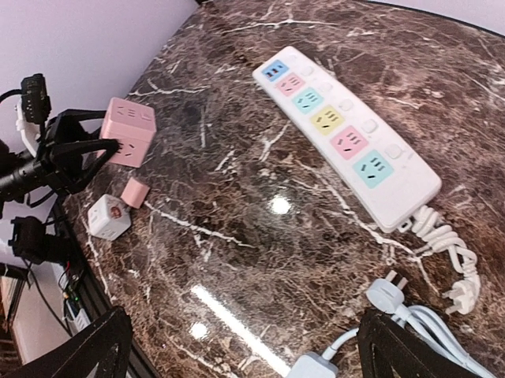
**Question:** Should someone behind the camera, looking the same way, grab the pink cube socket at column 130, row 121 with their left or right hand if they want to reach across their body?
**Answer:** right

**Question:** Using screen coordinates where y increases downward, is the dy needed to move a cursor from the white cube at column 109, row 220 to the pink cube socket negative or positive?
**Answer:** negative

**Question:** A card covers exactly one half of the image, left or right. Which half must it be if the pink cube socket is showing?
**Answer:** right

